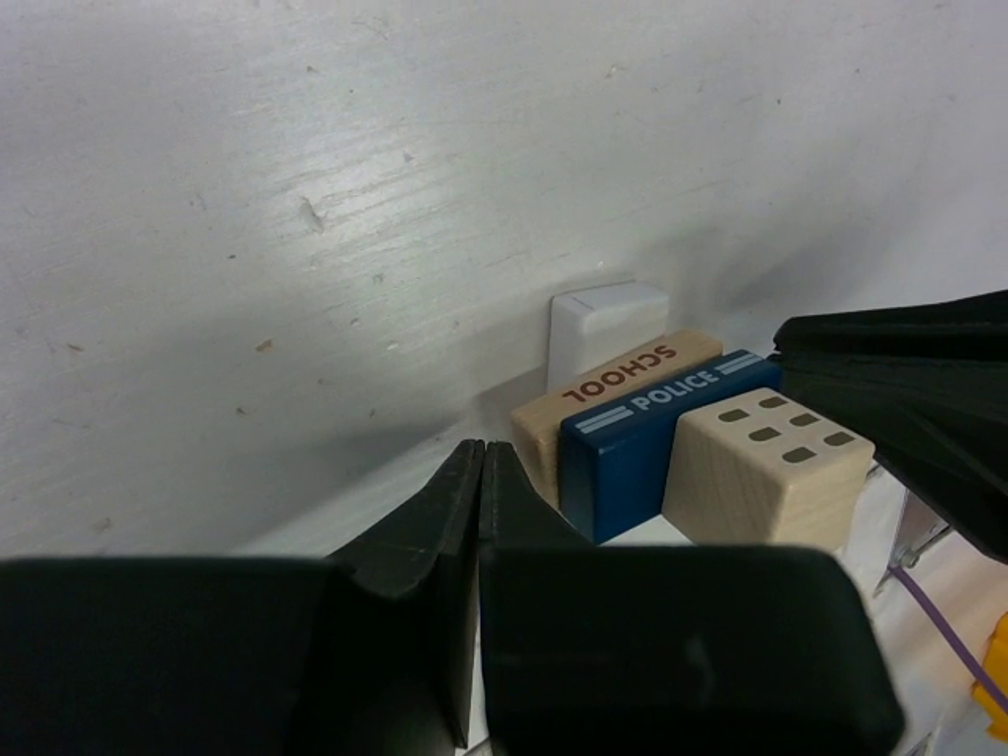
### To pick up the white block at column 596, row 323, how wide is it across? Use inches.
Maybe 0.8 in.

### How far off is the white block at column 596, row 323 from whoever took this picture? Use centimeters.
About 16.1 cm.

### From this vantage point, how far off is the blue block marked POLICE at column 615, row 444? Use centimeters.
It's about 13.9 cm away.

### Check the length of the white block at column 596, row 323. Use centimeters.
It comes to about 3.4 cm.

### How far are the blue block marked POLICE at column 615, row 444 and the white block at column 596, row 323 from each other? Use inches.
Approximately 1.4 in.

